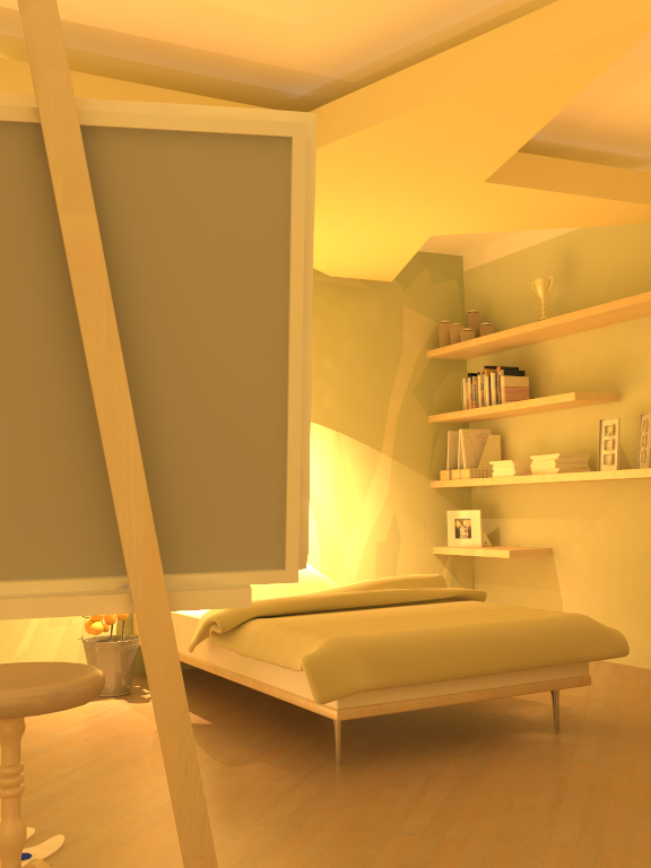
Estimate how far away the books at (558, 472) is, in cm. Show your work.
Edge pixels: (533, 472), (589, 470)
True span ≈ 30.0 cm
Apparent span = sqrt((589 - 533)^2 + (472 - 470)^2) = 56 px
Focal length ≈ 1000 px
Distance from the camera = focal length * true span / apparent span = 1000 * 30.0 / 56 = 535.7 cm
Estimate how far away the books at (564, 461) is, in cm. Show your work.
Edge pixels: (534, 462), (588, 461)
True span ≈ 28.4 cm
Apparent span = sqrt((588 - 534)^2 + (462 - 461)^2) = 54 px
Distance from the camera = focal length * true span / apparent span = 1000 * 28.4 / 54 = 525.9 cm
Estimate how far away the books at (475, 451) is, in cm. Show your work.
Edge pixels: (474, 429), (474, 475)
True span ≈ 27.3 cm
Apparent span = 475 - 429 = 46 px
Distance from the camera = focal length * true span / apparent span = 1000 * 27.3 / 46 = 593.5 cm
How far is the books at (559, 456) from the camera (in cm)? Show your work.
Edge pixels: (530, 457), (589, 455)
True span ≈ 30.9 cm
Apparent span = sqrt((589 - 530)^2 + (457 - 455)^2) = 59 px
Distance from the camera = focal length * true span / apparent span = 1000 * 30.9 / 59 = 523.7 cm
